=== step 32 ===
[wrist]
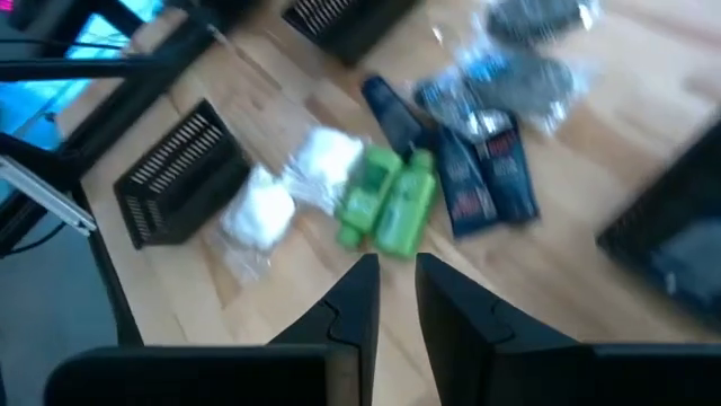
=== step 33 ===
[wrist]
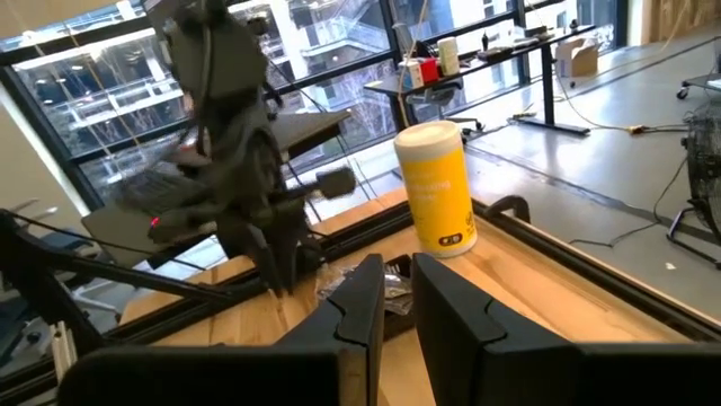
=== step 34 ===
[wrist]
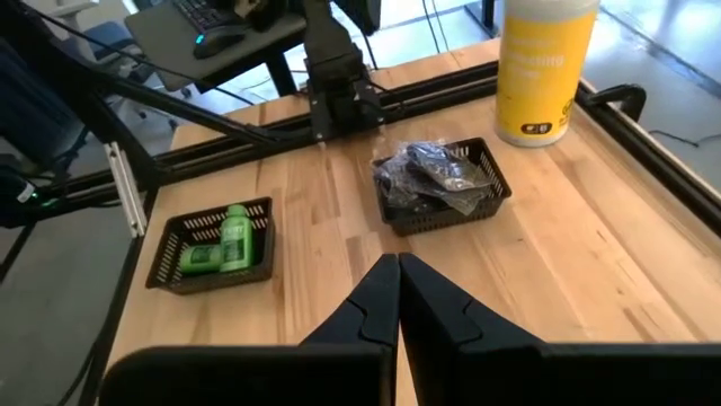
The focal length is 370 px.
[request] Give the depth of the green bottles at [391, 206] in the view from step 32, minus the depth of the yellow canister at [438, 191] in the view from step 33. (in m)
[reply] -0.24 m
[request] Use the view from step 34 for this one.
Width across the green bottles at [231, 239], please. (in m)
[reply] 0.04 m
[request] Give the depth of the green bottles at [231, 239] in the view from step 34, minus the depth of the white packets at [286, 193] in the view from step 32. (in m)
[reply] 0.08 m
